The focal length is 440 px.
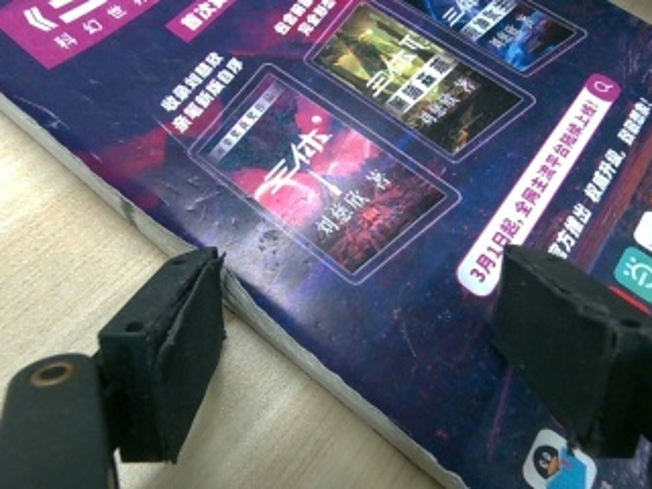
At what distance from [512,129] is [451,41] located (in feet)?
0.12

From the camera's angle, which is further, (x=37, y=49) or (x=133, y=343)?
(x=37, y=49)

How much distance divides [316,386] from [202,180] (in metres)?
0.05

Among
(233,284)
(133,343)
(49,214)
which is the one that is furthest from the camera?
(49,214)

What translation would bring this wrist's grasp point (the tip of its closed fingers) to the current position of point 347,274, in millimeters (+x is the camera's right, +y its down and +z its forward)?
(-5, -1, -18)

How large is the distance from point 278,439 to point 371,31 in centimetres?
11.5

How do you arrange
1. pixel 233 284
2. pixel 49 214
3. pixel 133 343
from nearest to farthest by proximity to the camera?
pixel 133 343
pixel 233 284
pixel 49 214

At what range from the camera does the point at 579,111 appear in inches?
5.13

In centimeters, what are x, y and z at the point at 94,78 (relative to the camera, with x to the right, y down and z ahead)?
(-5.6, -4.1, 10.7)

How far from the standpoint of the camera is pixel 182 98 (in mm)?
110

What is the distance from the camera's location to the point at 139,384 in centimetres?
6.3

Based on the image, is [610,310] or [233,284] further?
[233,284]

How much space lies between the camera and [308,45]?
126 mm

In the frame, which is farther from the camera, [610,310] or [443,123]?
[443,123]

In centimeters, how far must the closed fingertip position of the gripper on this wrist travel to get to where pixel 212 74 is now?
6.5

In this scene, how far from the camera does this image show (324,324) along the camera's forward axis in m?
0.09

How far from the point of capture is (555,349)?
0.239ft

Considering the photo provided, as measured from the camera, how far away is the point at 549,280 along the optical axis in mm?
75

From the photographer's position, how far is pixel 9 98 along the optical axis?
0.10m

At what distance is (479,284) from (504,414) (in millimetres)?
27

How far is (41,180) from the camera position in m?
0.12

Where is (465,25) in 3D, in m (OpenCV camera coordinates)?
(0.045, -0.070, 0.141)

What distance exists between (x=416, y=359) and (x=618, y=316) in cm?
3.7

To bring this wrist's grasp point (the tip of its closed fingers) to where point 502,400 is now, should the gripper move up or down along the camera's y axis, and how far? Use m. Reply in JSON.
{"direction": "down", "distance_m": 0.024}

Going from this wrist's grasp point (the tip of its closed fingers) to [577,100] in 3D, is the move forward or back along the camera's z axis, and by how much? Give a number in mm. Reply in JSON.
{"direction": "forward", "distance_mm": 19}

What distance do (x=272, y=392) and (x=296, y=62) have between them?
87 mm

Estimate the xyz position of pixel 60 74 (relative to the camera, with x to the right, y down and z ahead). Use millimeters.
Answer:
(-64, -41, 106)
